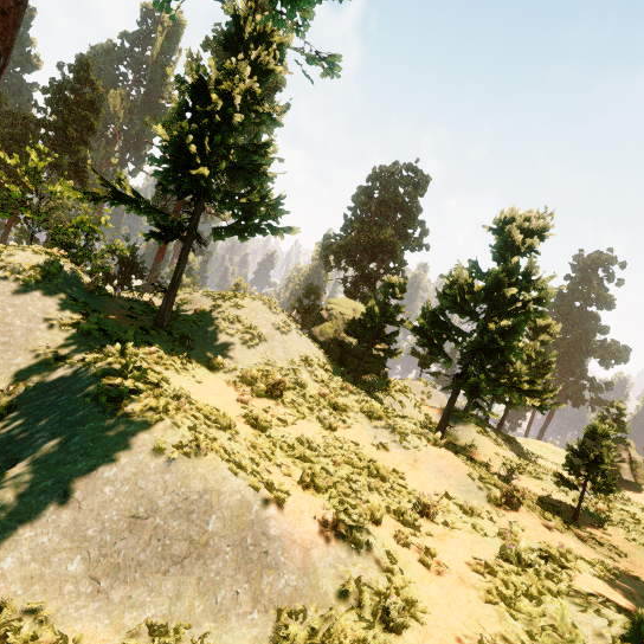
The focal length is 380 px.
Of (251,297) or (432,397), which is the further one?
(432,397)

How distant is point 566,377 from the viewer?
66561mm

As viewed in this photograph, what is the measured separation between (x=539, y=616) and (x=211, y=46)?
39730mm

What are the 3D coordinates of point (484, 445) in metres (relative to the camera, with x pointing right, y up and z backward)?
(8.19, -6.24, -19.30)

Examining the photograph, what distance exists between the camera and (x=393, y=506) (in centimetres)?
941

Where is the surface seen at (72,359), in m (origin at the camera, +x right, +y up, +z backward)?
(-6.82, -1.02, -10.21)

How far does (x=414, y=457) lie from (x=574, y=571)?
16.4 ft

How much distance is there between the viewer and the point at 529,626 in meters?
6.34

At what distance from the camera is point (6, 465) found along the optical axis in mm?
7104

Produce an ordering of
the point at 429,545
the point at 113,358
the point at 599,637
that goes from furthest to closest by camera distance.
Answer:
1. the point at 113,358
2. the point at 429,545
3. the point at 599,637

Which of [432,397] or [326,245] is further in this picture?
[326,245]

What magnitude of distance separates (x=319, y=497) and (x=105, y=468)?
431cm

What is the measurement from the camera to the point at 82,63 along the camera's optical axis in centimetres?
3505

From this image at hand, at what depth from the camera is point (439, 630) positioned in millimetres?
6026

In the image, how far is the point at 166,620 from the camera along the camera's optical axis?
549cm

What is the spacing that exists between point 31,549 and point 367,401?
38.2 ft

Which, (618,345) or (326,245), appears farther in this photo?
(618,345)

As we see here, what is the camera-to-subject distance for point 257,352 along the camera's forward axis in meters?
15.1

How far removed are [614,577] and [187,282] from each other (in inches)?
2895

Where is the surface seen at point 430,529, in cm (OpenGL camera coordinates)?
(250, -482, -885)

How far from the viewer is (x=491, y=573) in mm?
7537

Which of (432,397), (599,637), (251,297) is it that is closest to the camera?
(599,637)

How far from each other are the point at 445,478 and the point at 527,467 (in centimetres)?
868
